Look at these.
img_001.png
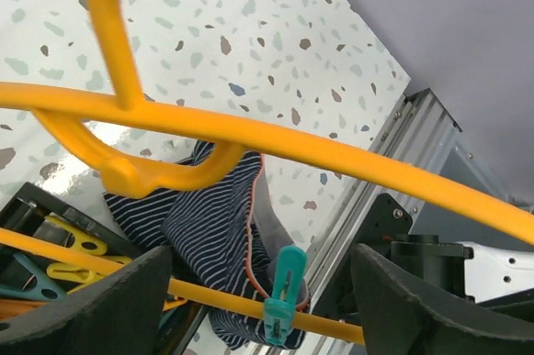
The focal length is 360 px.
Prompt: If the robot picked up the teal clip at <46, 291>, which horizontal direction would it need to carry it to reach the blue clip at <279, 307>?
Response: right

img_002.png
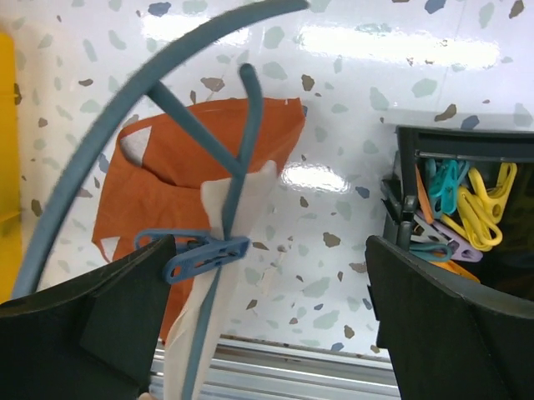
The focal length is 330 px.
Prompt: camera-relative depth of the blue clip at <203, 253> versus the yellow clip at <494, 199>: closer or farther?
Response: closer

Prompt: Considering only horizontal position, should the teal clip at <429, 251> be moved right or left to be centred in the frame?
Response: left

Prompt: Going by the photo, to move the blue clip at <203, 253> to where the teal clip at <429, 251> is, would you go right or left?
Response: right

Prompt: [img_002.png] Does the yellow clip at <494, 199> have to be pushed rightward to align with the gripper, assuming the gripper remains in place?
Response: nope

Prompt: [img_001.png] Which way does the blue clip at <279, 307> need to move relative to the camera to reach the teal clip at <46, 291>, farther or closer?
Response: farther

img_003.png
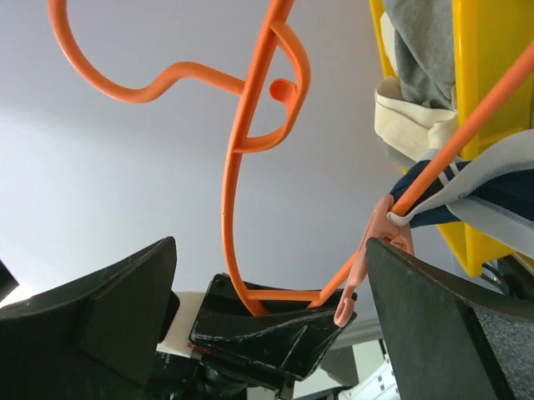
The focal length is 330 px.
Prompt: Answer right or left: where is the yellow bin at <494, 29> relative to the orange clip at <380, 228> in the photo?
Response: right

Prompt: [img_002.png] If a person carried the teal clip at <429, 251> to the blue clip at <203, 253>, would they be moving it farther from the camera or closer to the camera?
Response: closer

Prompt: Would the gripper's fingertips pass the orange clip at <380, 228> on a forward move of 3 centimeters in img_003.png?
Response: yep

